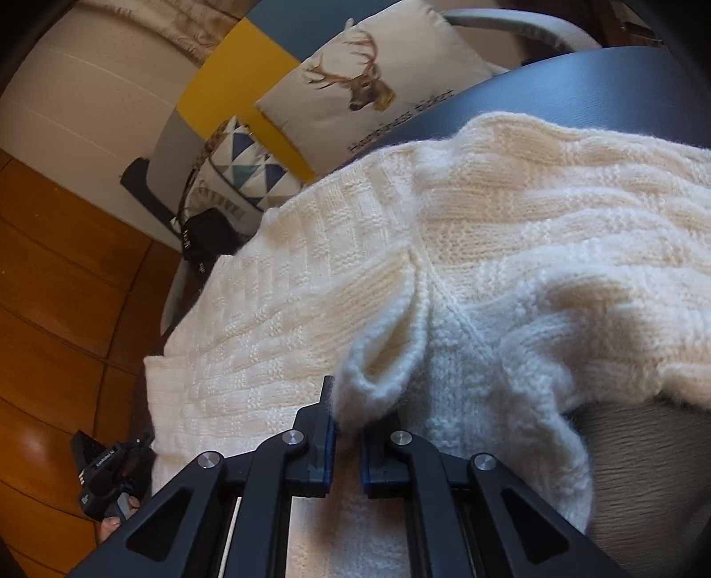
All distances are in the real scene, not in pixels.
Query: I'm wondering how far point (517, 118) is from point (429, 313).
Result: Around 4.9 inches
Query: Estimate the camera's range to point (340, 130).
Result: Around 19.8 inches
Query: Out of point (232, 218) and point (429, 313), which one is the farther away?
Result: Point (232, 218)
Query: How far off is point (486, 330) from point (232, 218)?
Result: Around 29.2 inches
Query: How far apart, point to point, are point (340, 130) and point (459, 259)?
Result: Around 21.0 inches
Query: Which one is deeper in the image, point (486, 330) or point (457, 258)?
Result: Point (457, 258)
Query: depth from camera for point (517, 118)
Result: Around 4.1 inches
Query: Point (459, 259) is how far from the camera?
Result: Around 4.8 inches
